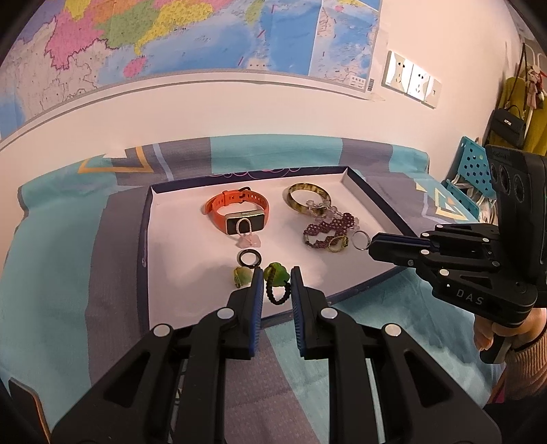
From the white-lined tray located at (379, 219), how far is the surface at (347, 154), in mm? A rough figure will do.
191 millimetres
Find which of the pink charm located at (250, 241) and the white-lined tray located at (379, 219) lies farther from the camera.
The white-lined tray
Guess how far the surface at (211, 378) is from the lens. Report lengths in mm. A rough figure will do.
46 millimetres
